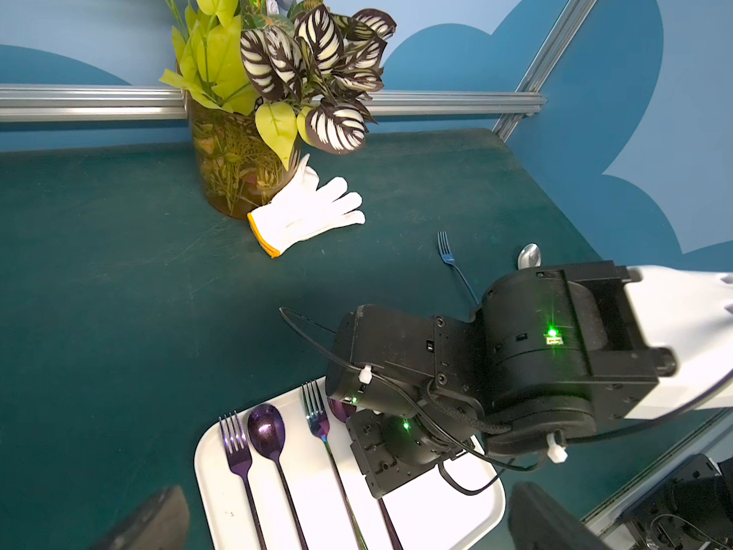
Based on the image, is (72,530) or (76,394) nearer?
(72,530)

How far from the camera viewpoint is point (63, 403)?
31.2 centimetres

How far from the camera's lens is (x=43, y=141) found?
0.454 m

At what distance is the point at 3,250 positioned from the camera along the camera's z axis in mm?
372

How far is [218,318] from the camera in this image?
1.326 ft

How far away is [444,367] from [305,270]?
31.3 cm

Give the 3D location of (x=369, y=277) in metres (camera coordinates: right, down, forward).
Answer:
(0.003, 0.005, 0.506)

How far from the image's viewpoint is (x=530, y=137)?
0.873 meters

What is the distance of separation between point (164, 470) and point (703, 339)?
1.357ft

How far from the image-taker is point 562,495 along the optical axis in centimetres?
41.7

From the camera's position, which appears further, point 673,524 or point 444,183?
point 444,183

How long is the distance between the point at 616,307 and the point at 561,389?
58 millimetres

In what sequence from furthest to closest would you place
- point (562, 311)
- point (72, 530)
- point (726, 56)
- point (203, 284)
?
point (726, 56) > point (203, 284) > point (72, 530) > point (562, 311)

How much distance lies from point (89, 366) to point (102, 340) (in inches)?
1.09

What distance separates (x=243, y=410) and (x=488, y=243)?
48.4cm

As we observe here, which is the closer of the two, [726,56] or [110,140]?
[110,140]

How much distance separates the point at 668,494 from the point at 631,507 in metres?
0.052

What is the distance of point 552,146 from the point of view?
0.834 meters

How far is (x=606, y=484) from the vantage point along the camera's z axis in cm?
44.4

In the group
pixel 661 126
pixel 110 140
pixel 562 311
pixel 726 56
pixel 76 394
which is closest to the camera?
pixel 562 311

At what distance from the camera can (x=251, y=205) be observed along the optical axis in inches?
19.02

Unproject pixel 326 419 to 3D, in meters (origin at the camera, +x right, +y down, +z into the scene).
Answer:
(-0.047, 0.156, 0.376)

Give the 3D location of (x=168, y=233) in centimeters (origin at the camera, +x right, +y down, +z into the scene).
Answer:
(-26.9, -5.1, 44.6)
